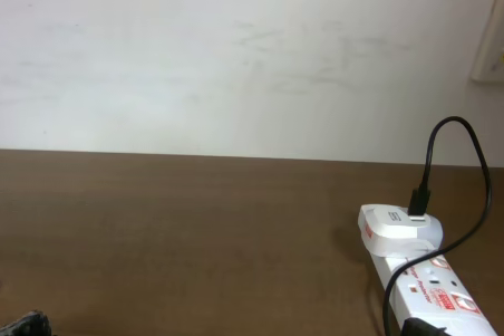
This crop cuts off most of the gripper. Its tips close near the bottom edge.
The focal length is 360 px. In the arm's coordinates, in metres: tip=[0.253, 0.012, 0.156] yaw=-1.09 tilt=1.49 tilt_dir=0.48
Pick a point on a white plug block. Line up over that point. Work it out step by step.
White plug block: at (398, 227)
Spot straight below the gripper: below the image
Offset right in the image: about 0.162 m
Offset up in the image: about 0.221 m
Image right, in the arm's axes = (cos(yaw), sin(yaw)) = (cos(-1.09), sin(-1.09)) = (0.462, -0.887)
Image up, in the arm's axes = (-sin(yaw), cos(yaw)) = (0.887, 0.462)
Move = offset right * image right + offset up * image up = 0.162 * (0.462, -0.887) + 0.221 * (0.887, 0.462) = (0.271, -0.042) m
Goal = tip + move = (0.253, 0.012) + (0.271, -0.042) = (0.524, -0.030) m
Distance to move = sqrt(0.271^2 + (-0.042)^2) = 0.274 m
Already lined up (within 0.02 m)? 0.274 >= 0.02, so no
